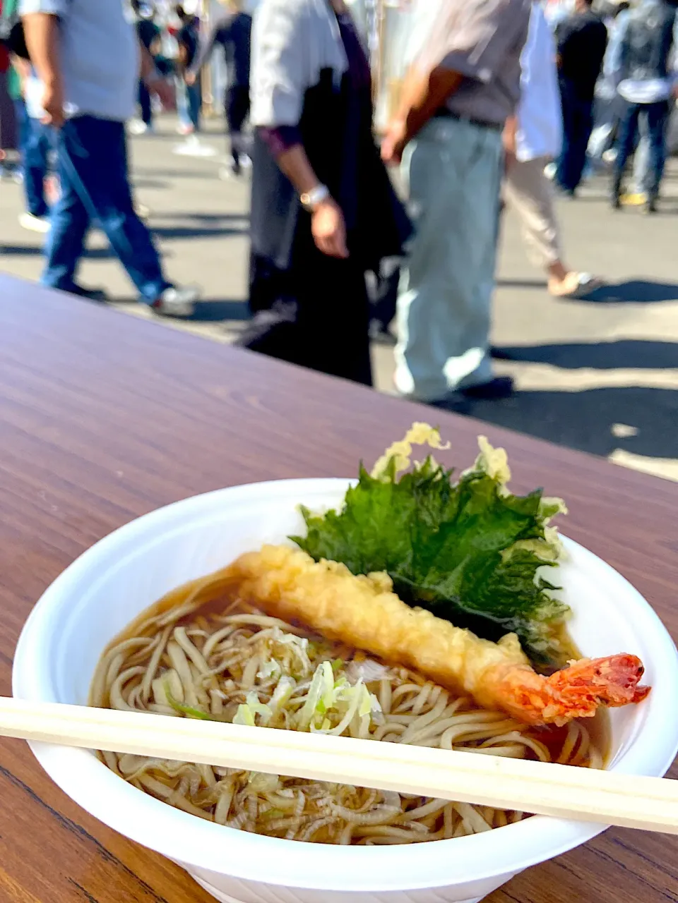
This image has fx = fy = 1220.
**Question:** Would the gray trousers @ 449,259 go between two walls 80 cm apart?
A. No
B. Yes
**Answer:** B. Yes

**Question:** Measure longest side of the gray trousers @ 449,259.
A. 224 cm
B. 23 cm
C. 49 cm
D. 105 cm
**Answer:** D. 105 cm

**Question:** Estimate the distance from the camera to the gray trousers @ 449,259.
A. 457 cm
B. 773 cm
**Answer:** A. 457 cm

